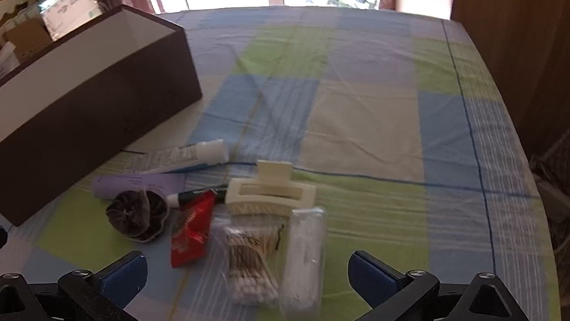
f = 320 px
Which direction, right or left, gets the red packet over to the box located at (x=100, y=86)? left
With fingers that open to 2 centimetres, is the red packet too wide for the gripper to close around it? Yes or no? yes
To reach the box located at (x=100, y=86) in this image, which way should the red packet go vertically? up
